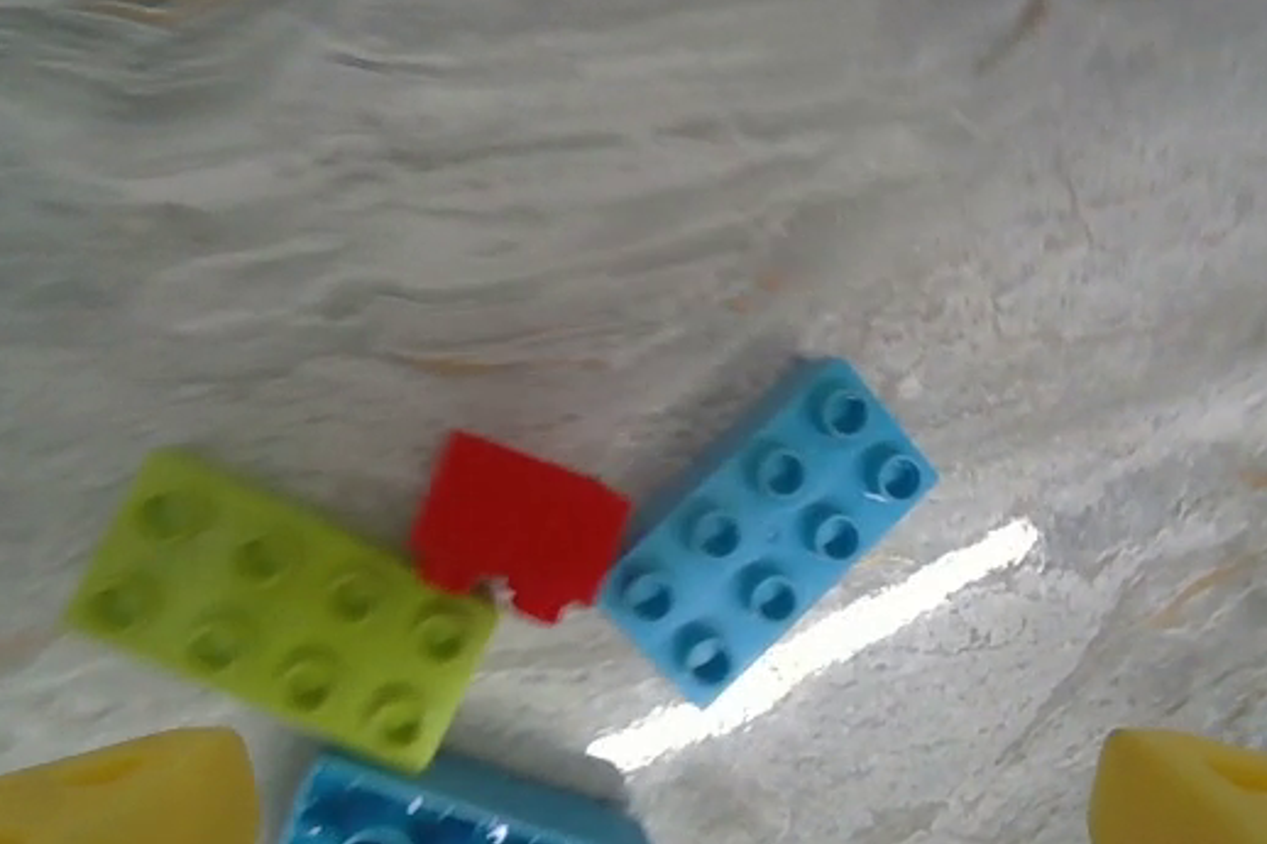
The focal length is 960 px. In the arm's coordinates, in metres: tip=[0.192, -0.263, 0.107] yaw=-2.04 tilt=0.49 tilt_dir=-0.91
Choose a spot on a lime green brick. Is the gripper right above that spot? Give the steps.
Lime green brick: at (280, 620)
Spot straight below the gripper: (563, 604)
Offset right in the image ~ -0.049 m
Offset up in the image ~ 0.003 m
Image right, in the arm's axes = (cos(yaw), sin(yaw)) = (cos(-2.04), sin(-2.04)) = (-0.452, -0.892)
Image up, in the arm's axes = (-sin(yaw), cos(yaw)) = (0.892, -0.452)
Move = offset right * image right + offset up * image up = -0.049 * (-0.452, -0.892) + 0.003 * (0.892, -0.452) = (0.025, 0.042) m
Target = tip + move = (0.192, -0.263) + (0.025, 0.042) = (0.217, -0.221) m
Length of the move = sqrt(0.025**2 + 0.042**2) = 0.049 m
Lined up (within 0.02 m)? 0.049 >= 0.02, so no
